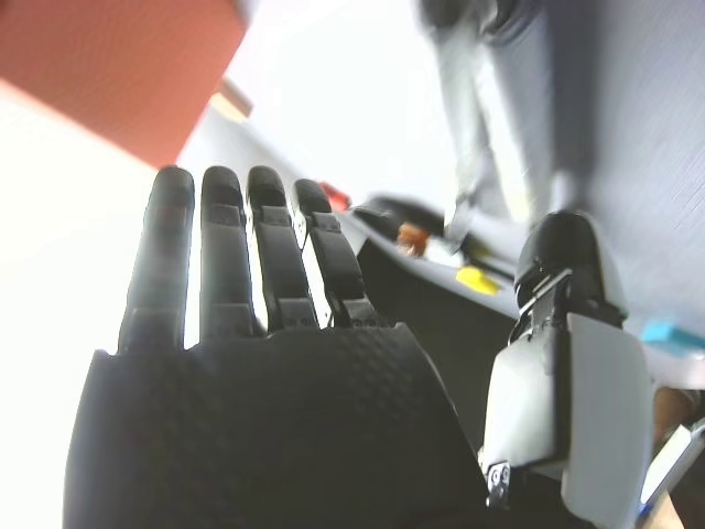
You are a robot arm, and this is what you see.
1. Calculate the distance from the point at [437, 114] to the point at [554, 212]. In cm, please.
11.1 centimeters.
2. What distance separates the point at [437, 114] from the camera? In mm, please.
200 millimeters.
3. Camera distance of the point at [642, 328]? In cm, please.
37.2 centimeters.
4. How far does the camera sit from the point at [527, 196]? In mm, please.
239 millimeters.
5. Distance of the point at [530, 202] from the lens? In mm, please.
244 millimeters.
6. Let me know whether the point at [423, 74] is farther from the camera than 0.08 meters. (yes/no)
Yes.
